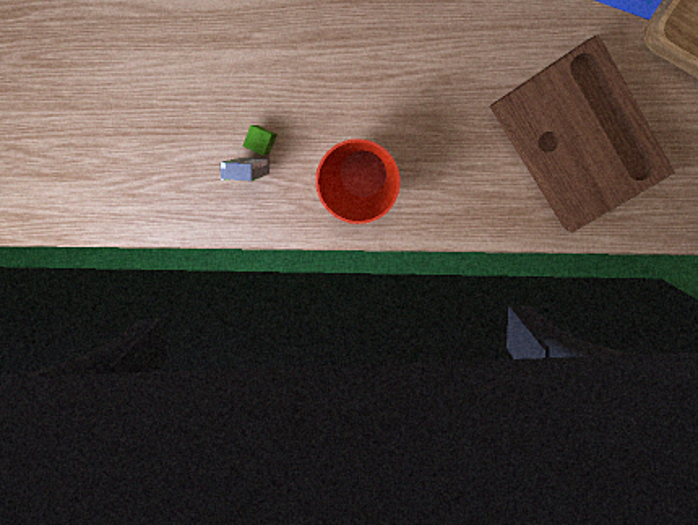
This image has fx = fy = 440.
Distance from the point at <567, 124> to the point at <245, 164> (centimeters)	35.0
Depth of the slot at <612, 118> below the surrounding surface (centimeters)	1.7
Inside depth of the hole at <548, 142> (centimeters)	1.1
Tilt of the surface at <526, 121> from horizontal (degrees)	0
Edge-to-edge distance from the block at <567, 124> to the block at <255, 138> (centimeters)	25.1
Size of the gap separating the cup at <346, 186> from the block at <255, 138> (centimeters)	7.9
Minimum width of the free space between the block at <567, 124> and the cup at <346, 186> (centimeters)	12.7
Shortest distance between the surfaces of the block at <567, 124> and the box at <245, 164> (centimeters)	26.7
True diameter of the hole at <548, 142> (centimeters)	2.2
